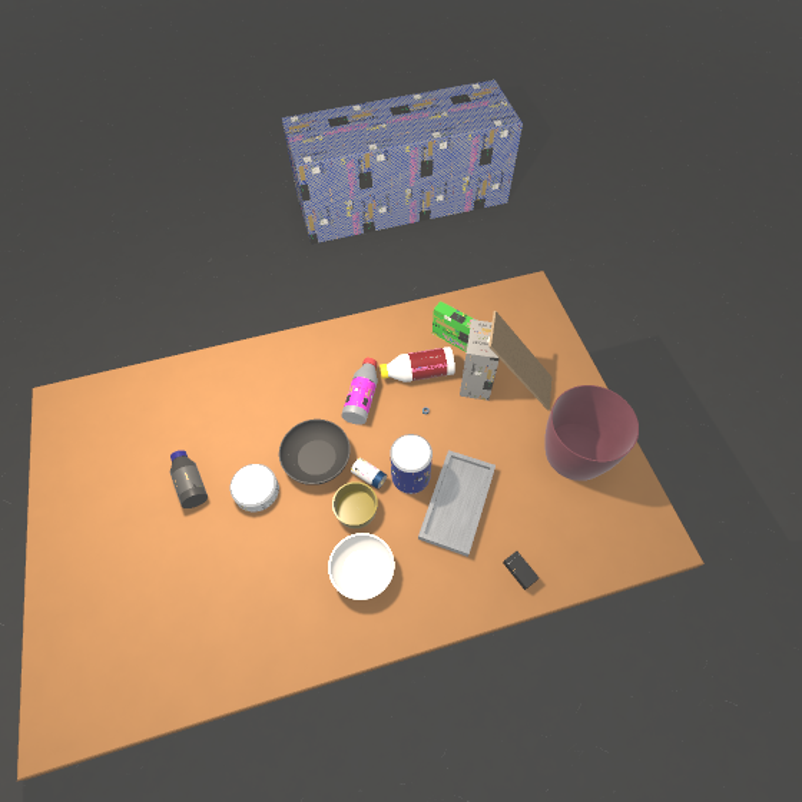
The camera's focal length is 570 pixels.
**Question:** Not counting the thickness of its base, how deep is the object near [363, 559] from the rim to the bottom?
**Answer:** 0.03 m

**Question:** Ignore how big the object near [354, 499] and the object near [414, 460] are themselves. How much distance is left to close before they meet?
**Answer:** 0.04 m

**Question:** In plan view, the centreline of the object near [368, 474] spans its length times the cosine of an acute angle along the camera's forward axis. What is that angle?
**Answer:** 55°

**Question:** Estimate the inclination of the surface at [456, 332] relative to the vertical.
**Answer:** 0°

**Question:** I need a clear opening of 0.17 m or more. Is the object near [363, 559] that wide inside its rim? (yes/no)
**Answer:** No

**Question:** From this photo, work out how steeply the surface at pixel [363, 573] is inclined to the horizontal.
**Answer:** 0°

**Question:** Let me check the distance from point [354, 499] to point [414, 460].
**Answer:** 0.16 m

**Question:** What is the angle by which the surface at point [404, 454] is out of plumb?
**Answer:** 90°

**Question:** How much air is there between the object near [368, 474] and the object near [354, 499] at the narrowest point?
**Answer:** 0.01 m

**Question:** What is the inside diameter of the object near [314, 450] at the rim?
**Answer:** 0.13 m

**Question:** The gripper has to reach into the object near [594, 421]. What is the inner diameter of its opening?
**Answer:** 0.15 m

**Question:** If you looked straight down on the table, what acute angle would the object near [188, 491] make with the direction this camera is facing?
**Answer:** 27°

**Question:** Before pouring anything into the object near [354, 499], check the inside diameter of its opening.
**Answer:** 0.08 m

